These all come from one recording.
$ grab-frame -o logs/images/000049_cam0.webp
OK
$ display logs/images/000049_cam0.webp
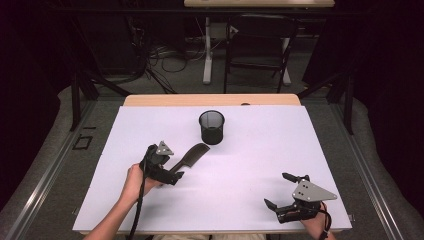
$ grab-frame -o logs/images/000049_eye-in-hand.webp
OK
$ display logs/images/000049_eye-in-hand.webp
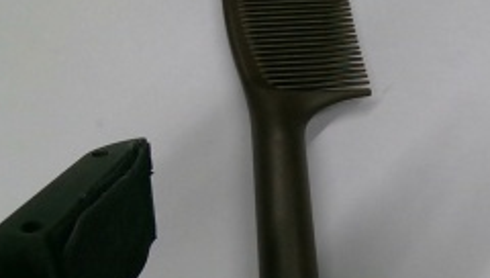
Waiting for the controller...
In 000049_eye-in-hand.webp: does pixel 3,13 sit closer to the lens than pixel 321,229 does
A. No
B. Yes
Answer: A
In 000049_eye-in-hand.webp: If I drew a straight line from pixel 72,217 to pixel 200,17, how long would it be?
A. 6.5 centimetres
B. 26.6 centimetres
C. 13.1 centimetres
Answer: C
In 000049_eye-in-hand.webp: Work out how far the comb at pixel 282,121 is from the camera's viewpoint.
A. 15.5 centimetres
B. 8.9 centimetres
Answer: A
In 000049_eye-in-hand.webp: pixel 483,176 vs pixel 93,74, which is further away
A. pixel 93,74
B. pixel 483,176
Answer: A
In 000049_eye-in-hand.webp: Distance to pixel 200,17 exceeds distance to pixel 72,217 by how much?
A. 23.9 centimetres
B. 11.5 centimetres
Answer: B
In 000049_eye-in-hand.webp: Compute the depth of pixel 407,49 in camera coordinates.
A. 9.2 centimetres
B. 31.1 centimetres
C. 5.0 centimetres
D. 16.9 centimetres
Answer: D
